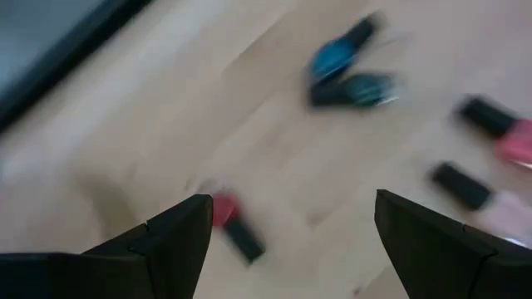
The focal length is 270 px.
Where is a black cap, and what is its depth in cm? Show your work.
Location: (471, 193)
Edges: (453, 196), (466, 176)
Apparent size = √((466 - 453)² + (196 - 176)²) = 24 px
Actual size ≈ 1.5 cm
Distance from the camera = focal length × actual size / apparent size = 270 × 1.5 / 24 = 16.9 cm
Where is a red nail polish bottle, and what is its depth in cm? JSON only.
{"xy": [509, 129], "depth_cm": 16.2}
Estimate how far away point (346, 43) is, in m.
0.196
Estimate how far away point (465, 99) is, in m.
0.183
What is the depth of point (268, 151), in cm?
20.1
